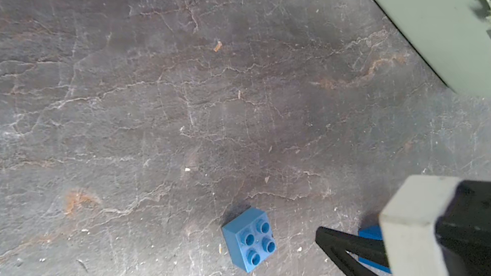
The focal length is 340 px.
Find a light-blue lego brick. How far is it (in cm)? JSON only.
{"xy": [249, 236], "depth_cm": 25.1}
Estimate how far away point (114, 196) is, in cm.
21.1
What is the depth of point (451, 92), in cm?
48.3
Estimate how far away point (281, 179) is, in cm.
29.3
